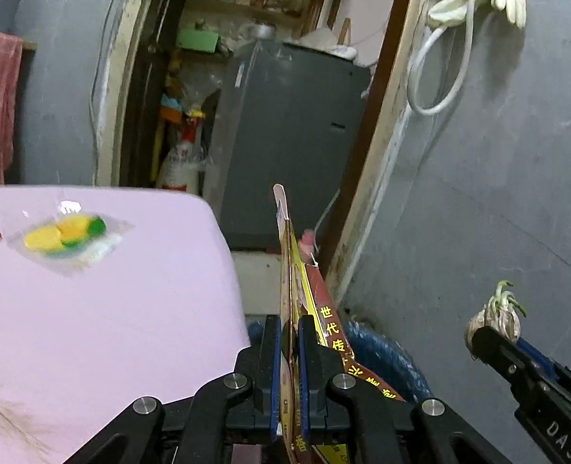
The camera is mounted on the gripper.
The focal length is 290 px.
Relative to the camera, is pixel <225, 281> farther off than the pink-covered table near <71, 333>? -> yes
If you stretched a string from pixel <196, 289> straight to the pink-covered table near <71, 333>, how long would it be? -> approximately 9.7 centimeters
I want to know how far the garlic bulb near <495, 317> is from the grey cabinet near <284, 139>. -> approximately 99.1 centimeters
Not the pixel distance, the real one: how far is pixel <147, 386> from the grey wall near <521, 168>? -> approximately 70.9 centimeters
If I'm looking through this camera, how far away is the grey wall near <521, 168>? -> approximately 46.3 centimeters
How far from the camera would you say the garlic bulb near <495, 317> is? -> approximately 13.5 centimeters
